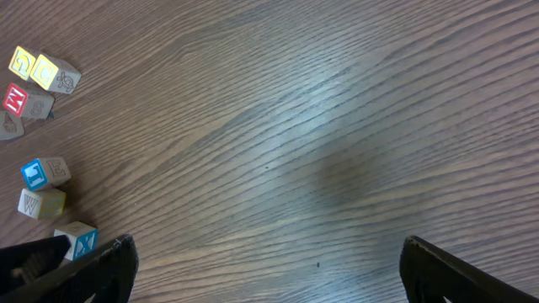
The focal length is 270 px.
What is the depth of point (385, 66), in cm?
25.1
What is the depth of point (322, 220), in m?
0.271
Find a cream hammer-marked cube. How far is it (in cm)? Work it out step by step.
Pixel: (40, 203)
Edges: (41, 191), (41, 219)
Apparent size = 219 - 191 = 28 px
Physical size ≈ 3.3 cm
Distance from the camera = focal length * physical size / apparent size = 270 * 3.3 / 28 = 31.8 cm
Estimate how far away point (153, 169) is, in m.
0.309
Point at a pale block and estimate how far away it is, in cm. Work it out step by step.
Pixel: (29, 102)
Edges: (23, 116), (33, 88)
Apparent size = sqrt((33 - 23)^2 + (116 - 88)^2) = 30 px
Physical size ≈ 3.5 cm
Distance from the camera = focal length * physical size / apparent size = 270 * 3.5 / 30 = 31.5 cm
